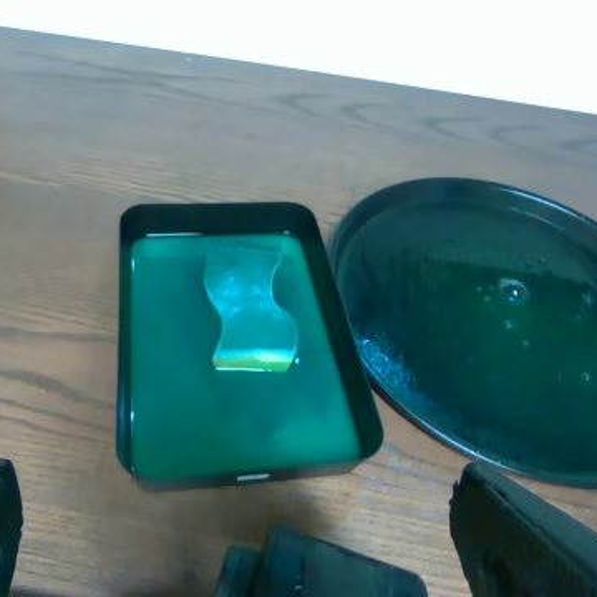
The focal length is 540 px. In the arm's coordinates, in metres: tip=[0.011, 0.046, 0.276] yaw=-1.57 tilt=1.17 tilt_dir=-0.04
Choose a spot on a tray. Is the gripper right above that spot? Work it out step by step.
Tray: pixel (145, 365)
Spot straight below the gripper: below the picture
Error right in the picture ≈ -0.049 m
Error up in the picture ≈ 0.209 m
Picture right, in the arm's axes = (cos(yaw), sin(yaw)) = (cos(-1.57), sin(-1.57)) = (0.001, -1.000)
Picture up, in the arm's axes = (-sin(yaw), cos(yaw)) = (1.000, 0.001)
Move = error right × picture right + error up × picture up = -0.049 × (0.001, -1.000) + 0.209 × (1.000, 0.001) = (0.209, 0.049) m
New position = tip + move = (0.011, 0.046) + (0.209, 0.049) = (0.220, 0.095) m
Length of the move = √(0.209² + 0.049²) = 0.215 m
Lined up (within 0.02 m)? 0.215 ≥ 0.02, so no
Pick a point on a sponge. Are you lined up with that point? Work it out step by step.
Sponge: pixel (247, 307)
Spot straight below the gripper: below the picture
Error right in the picture ≈ 0.033 m
Error up in the picture ≈ 0.257 m
Picture right, in the arm's axes = (cos(yaw), sin(yaw)) = (cos(-1.57), sin(-1.57)) = (0.001, -1.000)
Picture up, in the arm's axes = (-sin(yaw), cos(yaw)) = (1.000, 0.001)
Move = error right × picture right + error up × picture up = 0.033 × (0.001, -1.000) + 0.257 × (1.000, 0.001) = (0.257, -0.033) m
New position = tip + move = (0.011, 0.046) + (0.257, -0.033) = (0.268, 0.013) m
Length of the move = √(0.257² + (-0.033)²) = 0.259 m
Lined up (within 0.02 m)? 0.259 ≥ 0.02, so no
